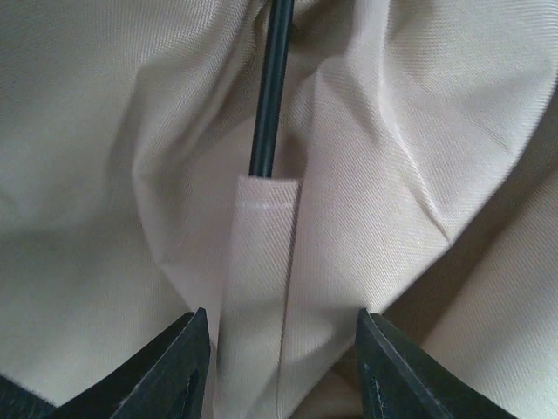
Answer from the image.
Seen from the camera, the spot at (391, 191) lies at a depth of 0.09 m.
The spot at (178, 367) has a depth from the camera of 0.07 m.
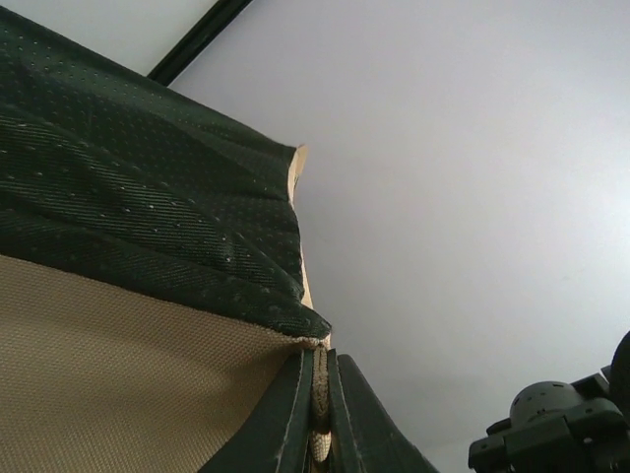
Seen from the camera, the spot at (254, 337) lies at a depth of 0.11 m.
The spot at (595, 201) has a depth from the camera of 0.57 m.
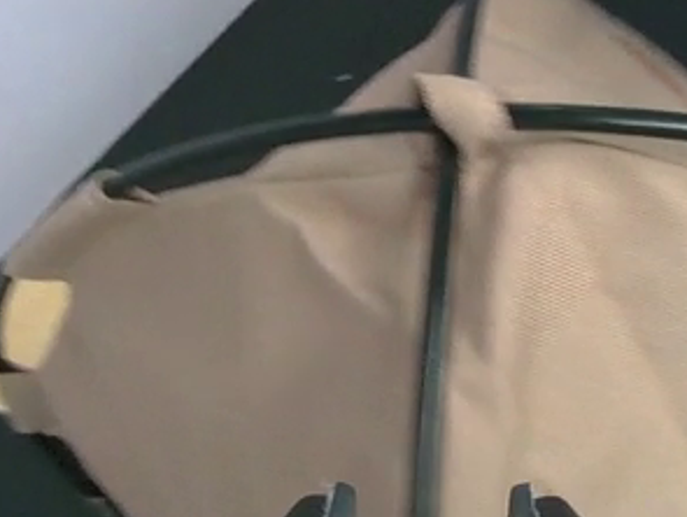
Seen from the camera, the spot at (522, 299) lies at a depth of 0.19 m.
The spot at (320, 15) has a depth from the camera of 0.77 m.
